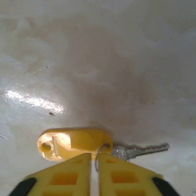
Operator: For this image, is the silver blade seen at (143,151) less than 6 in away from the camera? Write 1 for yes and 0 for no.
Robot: 1
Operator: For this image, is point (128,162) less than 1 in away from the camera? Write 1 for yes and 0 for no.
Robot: 0
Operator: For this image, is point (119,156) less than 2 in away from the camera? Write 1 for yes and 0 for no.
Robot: 0
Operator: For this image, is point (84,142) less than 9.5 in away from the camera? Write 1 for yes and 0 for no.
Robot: 1
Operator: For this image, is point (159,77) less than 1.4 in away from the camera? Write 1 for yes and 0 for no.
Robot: 0
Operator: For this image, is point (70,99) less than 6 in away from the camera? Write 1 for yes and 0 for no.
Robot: 1
